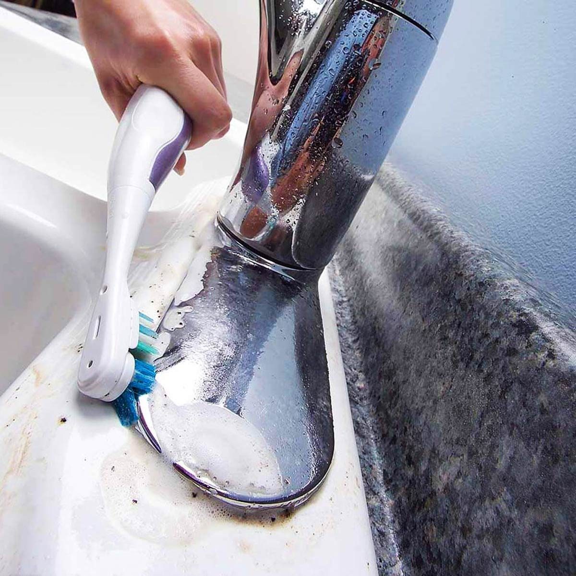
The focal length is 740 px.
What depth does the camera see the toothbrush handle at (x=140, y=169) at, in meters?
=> It's 0.338 meters away.
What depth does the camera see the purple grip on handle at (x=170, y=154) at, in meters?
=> It's 0.363 meters away.
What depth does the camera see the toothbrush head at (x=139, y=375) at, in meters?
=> It's 0.276 meters away.
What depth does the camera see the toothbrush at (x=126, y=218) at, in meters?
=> It's 0.316 meters away.
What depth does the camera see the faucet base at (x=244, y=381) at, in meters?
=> It's 0.303 meters away.
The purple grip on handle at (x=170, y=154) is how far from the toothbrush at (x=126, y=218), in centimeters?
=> Roughly 6.0 centimeters in a straight line.
